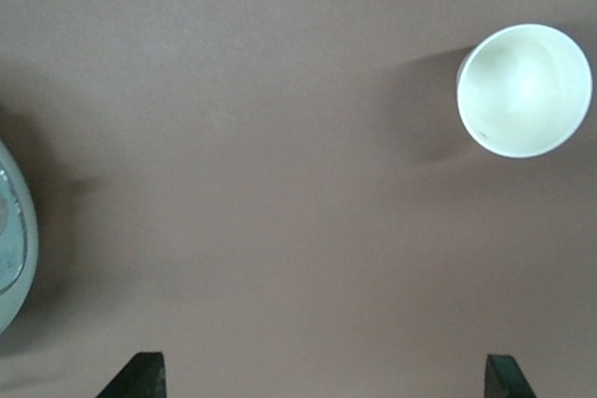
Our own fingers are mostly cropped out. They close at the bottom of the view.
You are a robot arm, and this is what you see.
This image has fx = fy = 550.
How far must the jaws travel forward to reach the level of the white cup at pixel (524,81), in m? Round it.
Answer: approximately 0.24 metres
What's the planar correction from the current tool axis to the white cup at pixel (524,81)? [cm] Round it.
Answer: 13 centimetres to the right, then 11 centimetres up
